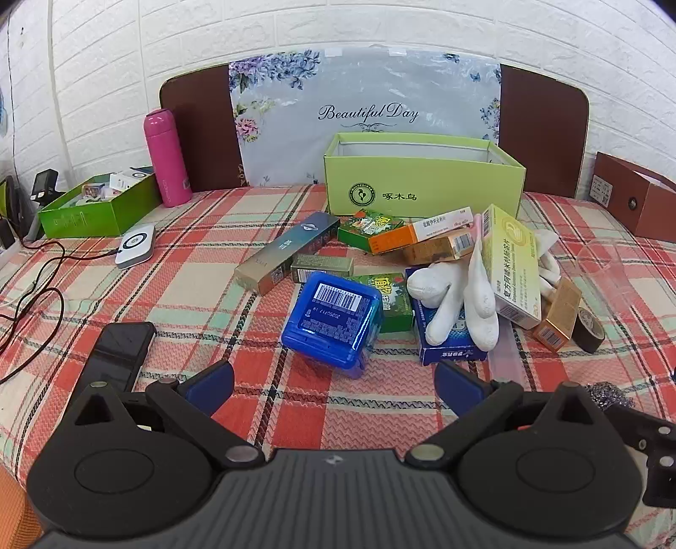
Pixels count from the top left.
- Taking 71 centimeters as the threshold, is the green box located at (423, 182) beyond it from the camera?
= no
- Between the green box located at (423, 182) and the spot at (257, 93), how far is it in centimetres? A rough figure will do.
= 33
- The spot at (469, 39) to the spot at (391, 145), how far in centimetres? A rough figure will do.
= 26
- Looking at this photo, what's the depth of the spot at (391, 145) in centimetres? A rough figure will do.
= 50
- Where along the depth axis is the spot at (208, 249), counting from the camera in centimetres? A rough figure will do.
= 39
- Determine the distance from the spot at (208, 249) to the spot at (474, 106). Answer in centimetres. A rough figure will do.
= 49
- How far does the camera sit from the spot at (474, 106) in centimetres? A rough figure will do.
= 45
